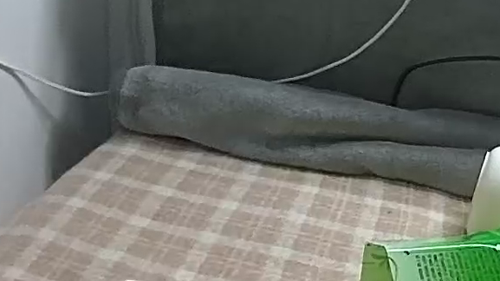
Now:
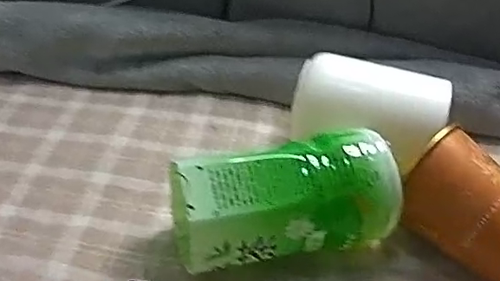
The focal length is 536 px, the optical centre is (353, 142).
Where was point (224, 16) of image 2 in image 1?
[394, 103]
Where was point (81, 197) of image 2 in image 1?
[261, 269]
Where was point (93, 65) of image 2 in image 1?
[265, 140]
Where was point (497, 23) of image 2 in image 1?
out of view
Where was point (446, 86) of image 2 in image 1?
out of view
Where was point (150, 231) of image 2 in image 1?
out of view
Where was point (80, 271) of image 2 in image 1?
out of view
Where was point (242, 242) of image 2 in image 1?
out of view
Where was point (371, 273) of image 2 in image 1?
out of view
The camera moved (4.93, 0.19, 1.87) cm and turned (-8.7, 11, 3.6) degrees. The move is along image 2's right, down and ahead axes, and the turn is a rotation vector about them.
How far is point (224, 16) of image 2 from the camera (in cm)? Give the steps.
Match in image 1: (394, 103)
Lens distortion: too large to triangulate
Depth by eye: about 41.6 cm
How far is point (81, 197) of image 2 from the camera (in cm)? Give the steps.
Match in image 1: (261, 269)
Lens distortion: too large to triangulate
Depth by eye: about 28.4 cm
